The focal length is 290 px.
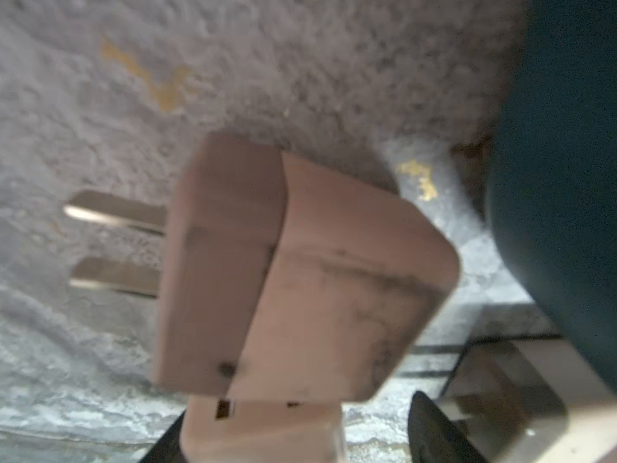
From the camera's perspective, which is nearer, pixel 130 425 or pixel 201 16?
pixel 201 16

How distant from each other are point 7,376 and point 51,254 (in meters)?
0.047

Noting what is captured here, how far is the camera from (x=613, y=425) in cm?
8.1

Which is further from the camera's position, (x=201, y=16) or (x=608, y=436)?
(x=608, y=436)

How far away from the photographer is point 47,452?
101mm

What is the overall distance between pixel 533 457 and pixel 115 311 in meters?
0.126

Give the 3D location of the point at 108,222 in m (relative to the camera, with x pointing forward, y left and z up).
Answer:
(0.059, 0.041, 0.002)

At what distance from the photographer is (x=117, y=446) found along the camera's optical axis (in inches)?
4.06

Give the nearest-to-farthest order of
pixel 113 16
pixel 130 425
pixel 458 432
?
pixel 113 16 < pixel 458 432 < pixel 130 425

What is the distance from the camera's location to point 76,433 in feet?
0.317

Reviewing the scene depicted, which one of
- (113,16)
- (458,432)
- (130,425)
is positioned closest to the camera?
(113,16)

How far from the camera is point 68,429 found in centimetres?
9.5

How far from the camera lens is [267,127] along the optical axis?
0.055m

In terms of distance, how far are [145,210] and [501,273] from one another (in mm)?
92

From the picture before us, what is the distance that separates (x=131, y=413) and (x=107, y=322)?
0.133 ft

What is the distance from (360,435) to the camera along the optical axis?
0.388 feet

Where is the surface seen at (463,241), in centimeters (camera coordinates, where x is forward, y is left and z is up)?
(7.4, -4.0, -0.3)

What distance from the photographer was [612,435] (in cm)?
8.5

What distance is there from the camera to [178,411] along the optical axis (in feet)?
0.316

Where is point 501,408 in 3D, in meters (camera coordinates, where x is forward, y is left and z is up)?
(0.081, -0.056, -0.048)

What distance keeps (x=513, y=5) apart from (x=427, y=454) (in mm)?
99

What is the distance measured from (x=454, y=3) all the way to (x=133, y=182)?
0.065 metres
